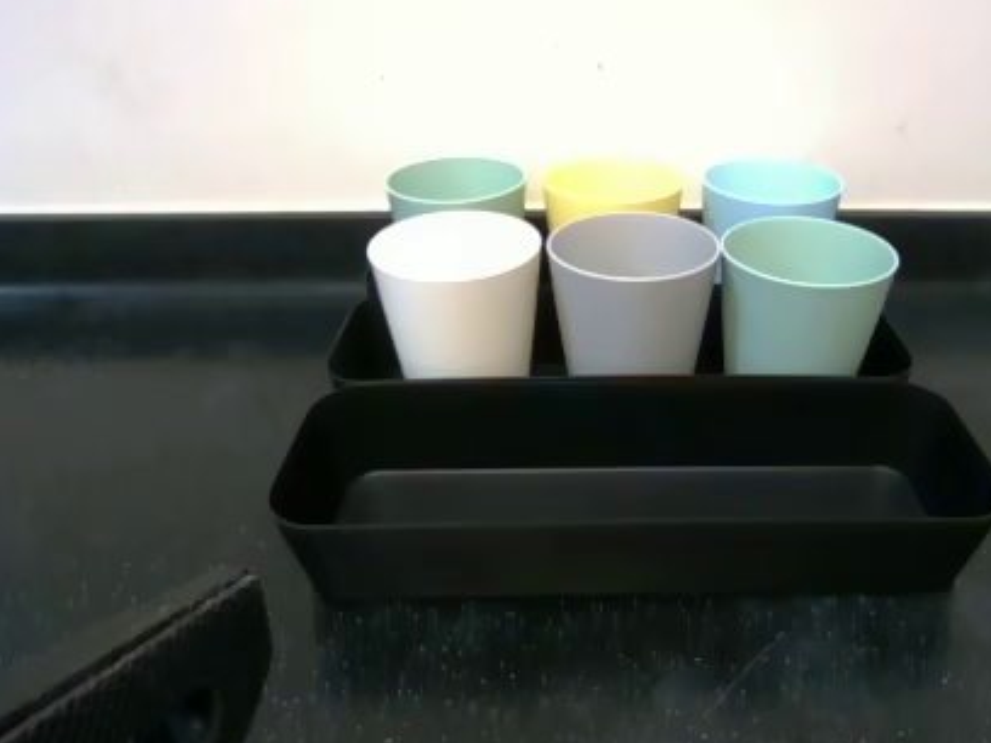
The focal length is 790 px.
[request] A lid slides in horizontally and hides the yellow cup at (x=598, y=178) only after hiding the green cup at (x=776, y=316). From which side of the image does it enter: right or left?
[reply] right
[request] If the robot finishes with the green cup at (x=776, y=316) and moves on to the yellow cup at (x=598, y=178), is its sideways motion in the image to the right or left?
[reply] left
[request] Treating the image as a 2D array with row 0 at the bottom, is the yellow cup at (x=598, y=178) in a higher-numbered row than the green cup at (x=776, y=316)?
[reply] yes
